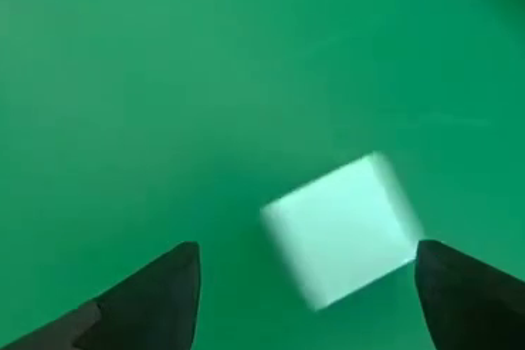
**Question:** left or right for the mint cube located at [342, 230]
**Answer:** Right.

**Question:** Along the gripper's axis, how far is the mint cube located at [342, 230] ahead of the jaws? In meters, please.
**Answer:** 0.010 meters.

